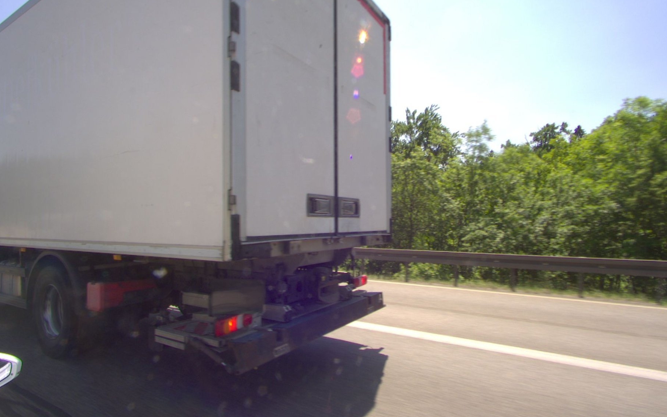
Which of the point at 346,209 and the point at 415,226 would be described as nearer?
the point at 346,209

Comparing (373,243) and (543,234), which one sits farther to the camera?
(543,234)

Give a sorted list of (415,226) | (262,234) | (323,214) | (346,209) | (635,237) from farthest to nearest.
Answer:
(415,226) → (635,237) → (346,209) → (323,214) → (262,234)

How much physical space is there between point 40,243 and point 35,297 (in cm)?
96

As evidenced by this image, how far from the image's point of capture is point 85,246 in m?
3.66

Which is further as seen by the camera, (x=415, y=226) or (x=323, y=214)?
(x=415, y=226)

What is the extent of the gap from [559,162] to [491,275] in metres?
12.6

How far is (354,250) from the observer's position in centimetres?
344

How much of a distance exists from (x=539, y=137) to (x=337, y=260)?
4336 cm

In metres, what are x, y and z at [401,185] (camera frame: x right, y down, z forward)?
(0.84, -0.27, 4.41)

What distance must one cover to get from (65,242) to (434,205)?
53.7 feet

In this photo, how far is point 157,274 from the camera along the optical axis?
4.32 metres

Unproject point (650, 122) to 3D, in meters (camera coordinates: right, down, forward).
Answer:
(12.63, -3.28, 14.24)

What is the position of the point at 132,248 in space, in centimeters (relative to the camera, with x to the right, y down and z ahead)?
(-174, 33, 318)

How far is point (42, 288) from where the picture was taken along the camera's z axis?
430 centimetres

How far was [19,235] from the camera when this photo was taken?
14.5 feet

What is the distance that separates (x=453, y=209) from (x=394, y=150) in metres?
13.7

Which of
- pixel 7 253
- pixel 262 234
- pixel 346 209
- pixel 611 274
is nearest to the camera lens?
pixel 262 234

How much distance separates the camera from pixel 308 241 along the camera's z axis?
270cm

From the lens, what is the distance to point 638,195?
42.5 feet

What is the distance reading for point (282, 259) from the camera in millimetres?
2433

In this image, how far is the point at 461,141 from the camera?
89.6 feet

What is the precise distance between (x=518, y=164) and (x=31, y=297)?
2257cm
